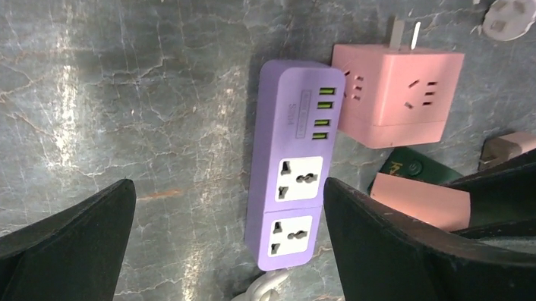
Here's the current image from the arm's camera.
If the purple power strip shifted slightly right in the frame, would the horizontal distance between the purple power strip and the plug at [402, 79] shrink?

yes

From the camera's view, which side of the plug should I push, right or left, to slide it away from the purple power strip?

left

